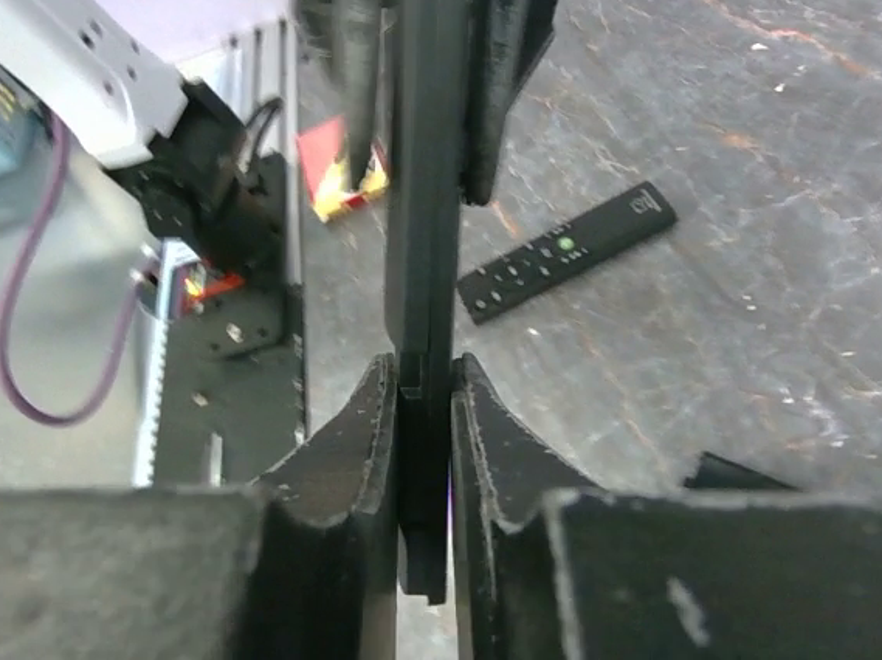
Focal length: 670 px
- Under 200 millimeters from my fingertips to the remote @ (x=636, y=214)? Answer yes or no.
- no
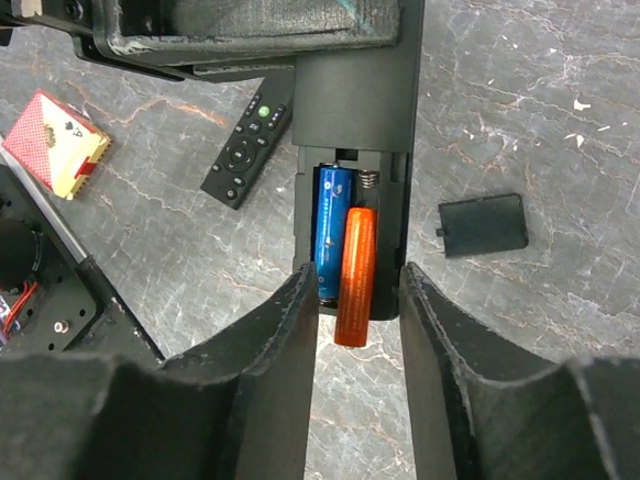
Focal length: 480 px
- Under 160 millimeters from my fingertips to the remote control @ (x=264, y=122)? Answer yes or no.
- no
